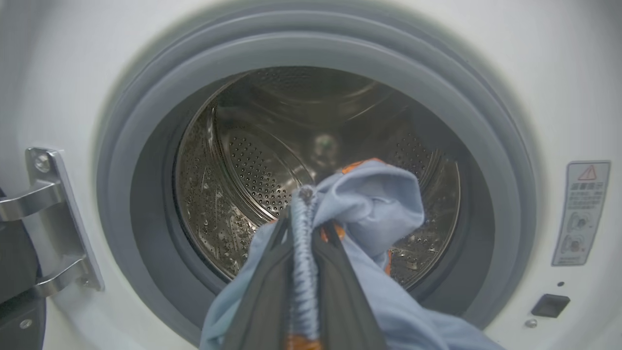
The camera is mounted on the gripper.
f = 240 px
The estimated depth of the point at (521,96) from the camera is 0.12 meters.
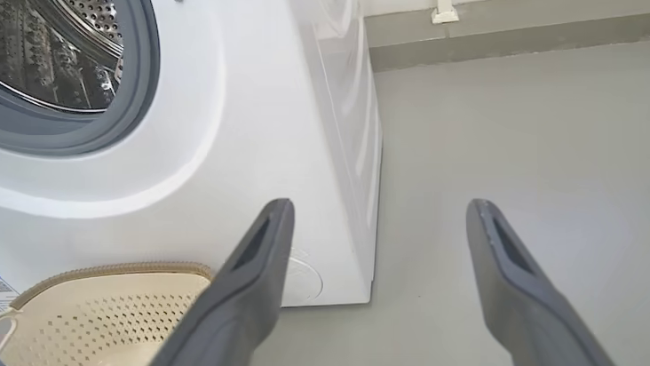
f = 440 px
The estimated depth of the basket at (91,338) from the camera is 0.62 meters.
